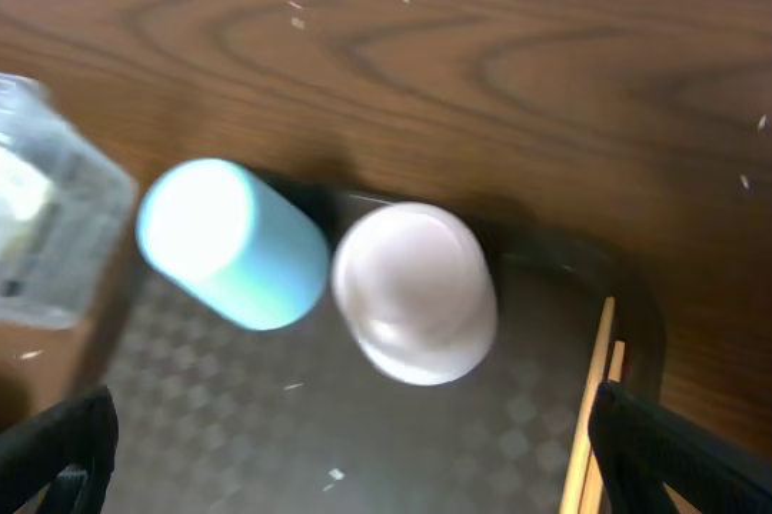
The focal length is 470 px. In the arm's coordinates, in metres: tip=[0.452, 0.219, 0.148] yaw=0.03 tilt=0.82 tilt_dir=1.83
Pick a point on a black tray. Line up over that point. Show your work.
Black tray: pixel (255, 411)
Where the gripper would land: (424, 428)
Offset right in the image ≈ -0.092 m
Offset up in the image ≈ 0.008 m
Image right, in the arm's axes = (cos(yaw), sin(yaw)) = (cos(0.03), sin(0.03)) = (1.000, 0.030)
Image up, in the arm's axes = (-sin(yaw), cos(yaw)) = (-0.030, 1.000)
Move = offset right × image right + offset up × image up = -0.092 × (1.000, 0.030) + 0.008 × (-0.030, 1.000) = (-0.092, 0.005) m
New position = tip + move = (0.452, 0.219) + (-0.092, 0.005) = (0.360, 0.224) m
Length of the move = √((-0.092)² + 0.005²) = 0.092 m
Already lined up (within 0.02 m)? 0.092 ≥ 0.02, so no
